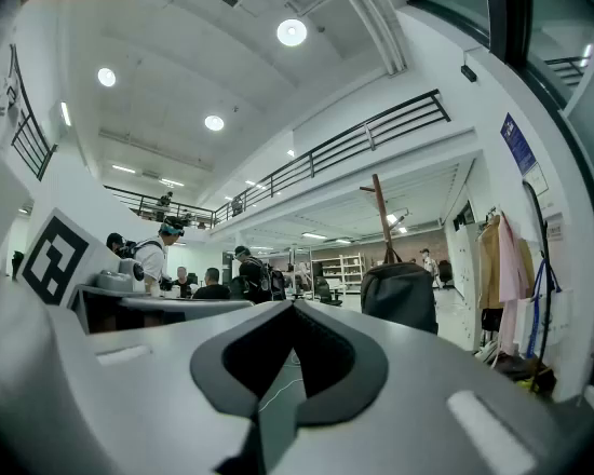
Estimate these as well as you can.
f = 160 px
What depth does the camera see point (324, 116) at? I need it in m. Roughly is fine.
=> approx. 3.3 meters
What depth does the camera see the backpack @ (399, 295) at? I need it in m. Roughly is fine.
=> approx. 0.6 meters
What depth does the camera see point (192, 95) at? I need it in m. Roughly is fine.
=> approx. 3.1 meters
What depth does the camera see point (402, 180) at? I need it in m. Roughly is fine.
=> approx. 2.1 meters
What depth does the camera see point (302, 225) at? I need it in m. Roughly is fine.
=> approx. 4.8 meters
